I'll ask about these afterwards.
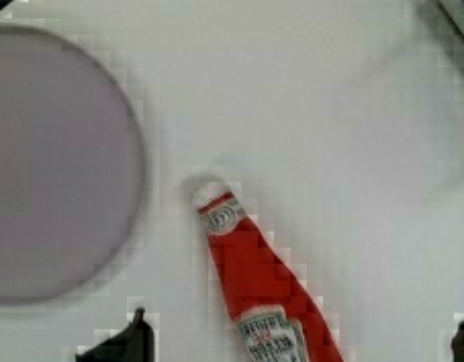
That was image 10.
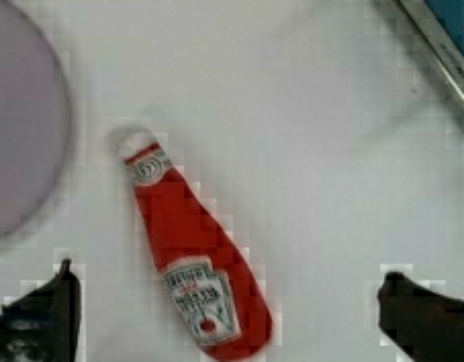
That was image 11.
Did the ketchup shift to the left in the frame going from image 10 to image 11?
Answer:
Yes
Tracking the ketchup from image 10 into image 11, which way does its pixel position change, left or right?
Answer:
Left
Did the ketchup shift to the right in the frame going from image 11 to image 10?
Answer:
Yes
